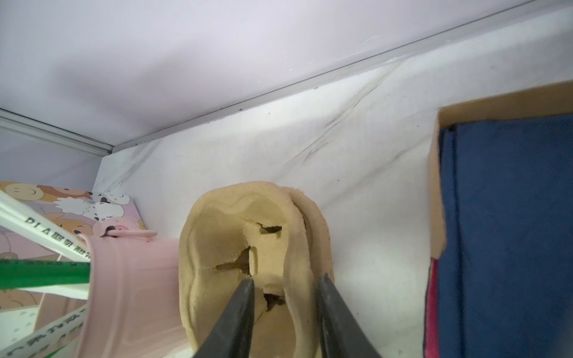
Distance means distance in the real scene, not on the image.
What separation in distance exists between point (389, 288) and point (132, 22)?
0.309m

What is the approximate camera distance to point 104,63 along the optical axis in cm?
25.6

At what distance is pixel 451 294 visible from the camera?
8.7cm

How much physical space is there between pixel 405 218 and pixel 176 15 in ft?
0.820

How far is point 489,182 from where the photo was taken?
89 mm

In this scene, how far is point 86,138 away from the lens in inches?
20.54

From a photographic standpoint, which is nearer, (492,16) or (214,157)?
(492,16)

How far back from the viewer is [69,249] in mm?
138

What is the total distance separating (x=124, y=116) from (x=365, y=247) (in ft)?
1.515

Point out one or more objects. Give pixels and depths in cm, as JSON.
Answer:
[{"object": "tan pulp cup tray", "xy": [236, 248], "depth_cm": 15.4}]

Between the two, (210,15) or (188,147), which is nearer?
(210,15)

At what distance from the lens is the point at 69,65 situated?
26.9 centimetres

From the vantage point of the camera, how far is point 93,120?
0.419 m

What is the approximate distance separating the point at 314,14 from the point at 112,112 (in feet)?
1.327

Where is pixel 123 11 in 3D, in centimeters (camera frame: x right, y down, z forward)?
(-15.0, -14.2, 18.9)

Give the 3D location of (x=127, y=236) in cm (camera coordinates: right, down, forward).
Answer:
(-12.1, 4.6, 15.6)

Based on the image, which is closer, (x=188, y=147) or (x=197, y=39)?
(x=197, y=39)

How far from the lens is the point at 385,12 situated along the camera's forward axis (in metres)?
0.163
